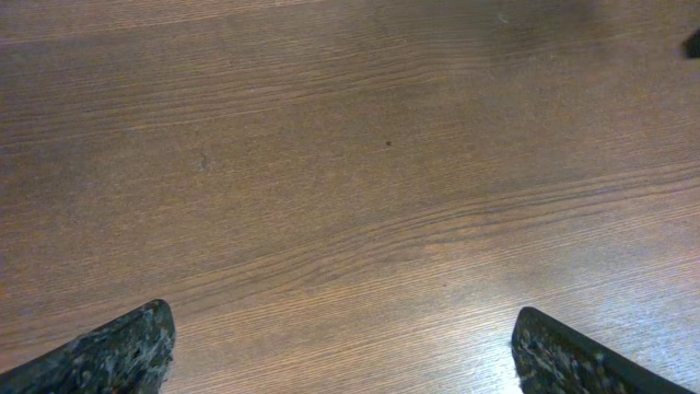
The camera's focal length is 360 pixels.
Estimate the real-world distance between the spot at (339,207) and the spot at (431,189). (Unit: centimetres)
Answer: Somewhere around 9.1cm.
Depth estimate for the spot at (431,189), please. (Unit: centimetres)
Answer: 34.4cm, roughly.
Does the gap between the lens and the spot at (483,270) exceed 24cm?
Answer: yes
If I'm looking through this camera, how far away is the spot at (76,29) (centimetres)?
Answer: Looks like 33.5cm.
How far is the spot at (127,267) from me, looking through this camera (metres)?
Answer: Around 0.306m.
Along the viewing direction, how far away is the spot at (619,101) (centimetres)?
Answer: Looks like 38.1cm.
